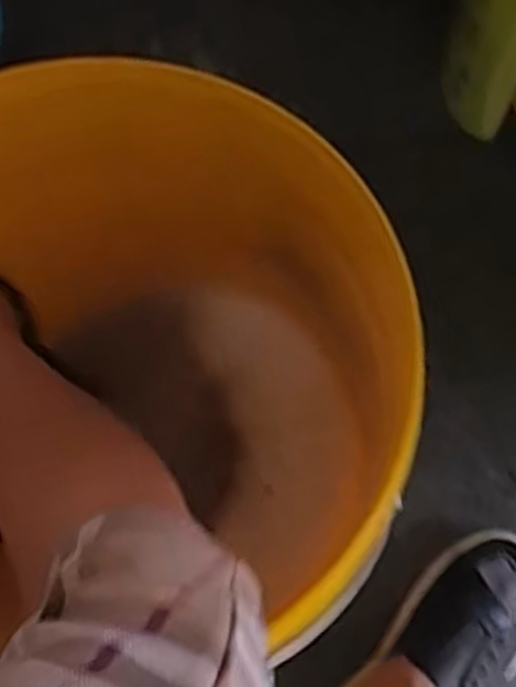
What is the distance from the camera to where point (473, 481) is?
74.3cm

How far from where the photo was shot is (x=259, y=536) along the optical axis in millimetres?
660

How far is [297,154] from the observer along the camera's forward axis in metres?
0.47

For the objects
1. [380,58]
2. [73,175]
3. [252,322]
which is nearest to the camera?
[73,175]

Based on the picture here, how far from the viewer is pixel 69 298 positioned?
64.9 centimetres

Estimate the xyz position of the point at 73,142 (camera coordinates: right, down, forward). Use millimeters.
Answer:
(-102, -112, 502)

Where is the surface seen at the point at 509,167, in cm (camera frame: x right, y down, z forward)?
(24.9, -17.4, 85.4)

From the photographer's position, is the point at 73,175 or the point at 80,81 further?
the point at 73,175

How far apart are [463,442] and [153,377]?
278 millimetres

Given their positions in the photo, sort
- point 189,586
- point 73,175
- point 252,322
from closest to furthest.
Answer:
point 189,586 → point 73,175 → point 252,322

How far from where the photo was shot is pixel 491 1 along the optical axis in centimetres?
67.1

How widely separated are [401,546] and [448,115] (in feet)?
1.32

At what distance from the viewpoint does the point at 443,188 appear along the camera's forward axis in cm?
86.3

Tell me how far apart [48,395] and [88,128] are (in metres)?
0.15

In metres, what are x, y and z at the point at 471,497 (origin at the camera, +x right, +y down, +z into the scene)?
(0.182, 0.131, 0.737)

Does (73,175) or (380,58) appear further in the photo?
(380,58)

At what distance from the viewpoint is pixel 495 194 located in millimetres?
851

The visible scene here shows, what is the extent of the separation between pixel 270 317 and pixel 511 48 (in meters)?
0.30

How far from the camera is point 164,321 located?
2.187 feet

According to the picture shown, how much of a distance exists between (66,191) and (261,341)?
192 mm

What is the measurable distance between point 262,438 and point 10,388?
0.808 feet

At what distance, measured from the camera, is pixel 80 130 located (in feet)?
1.62

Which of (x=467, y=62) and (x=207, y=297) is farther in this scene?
(x=467, y=62)
